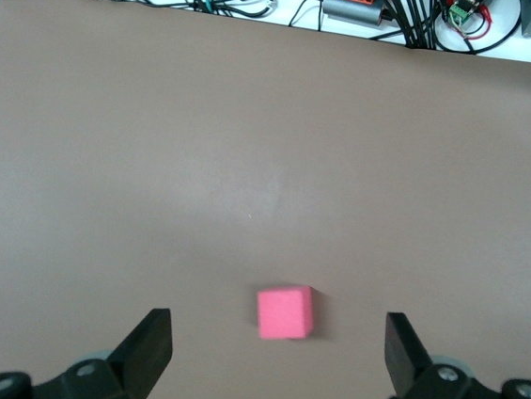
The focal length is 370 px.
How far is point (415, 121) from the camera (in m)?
0.528
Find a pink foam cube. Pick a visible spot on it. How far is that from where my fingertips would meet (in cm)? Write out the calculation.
Where the fingertips would meet: at (278, 332), depth ≈ 16.4 cm
Pink foam cube: at (283, 307), depth ≈ 47.2 cm
Ahead = object depth - fingertip depth = 47.2 - 16.4 = 30.8 cm
Right of the fingertips ≈ -1.4 cm
Down from the fingertips ≈ 8.4 cm
Total distance = sqrt(ahead^2 + right^2 + down^2) = sqrt(30.8^2 + (-1.4)^2 + 8.4^2) = 32.0 cm
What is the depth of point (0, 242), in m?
0.662
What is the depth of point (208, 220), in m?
0.578
